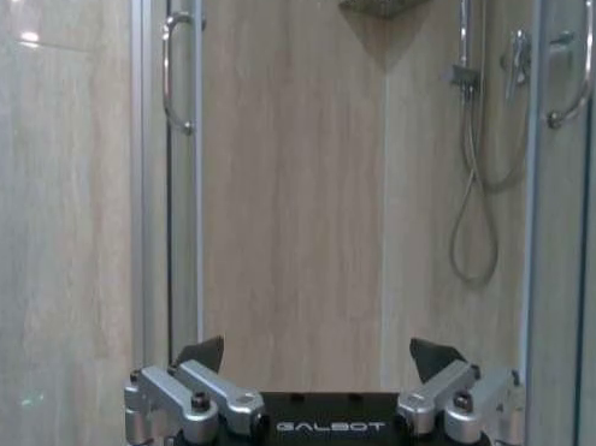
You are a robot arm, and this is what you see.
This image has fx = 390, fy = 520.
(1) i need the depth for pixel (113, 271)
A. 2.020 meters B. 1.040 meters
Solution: B
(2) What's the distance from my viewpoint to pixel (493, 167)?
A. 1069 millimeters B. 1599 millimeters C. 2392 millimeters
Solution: A
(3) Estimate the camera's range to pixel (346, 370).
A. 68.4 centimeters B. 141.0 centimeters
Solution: B
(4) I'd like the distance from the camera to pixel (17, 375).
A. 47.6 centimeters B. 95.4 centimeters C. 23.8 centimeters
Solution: B
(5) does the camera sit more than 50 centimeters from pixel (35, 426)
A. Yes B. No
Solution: A
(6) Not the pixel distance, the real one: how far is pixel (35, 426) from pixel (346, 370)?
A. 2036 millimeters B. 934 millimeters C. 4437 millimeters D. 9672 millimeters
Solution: B
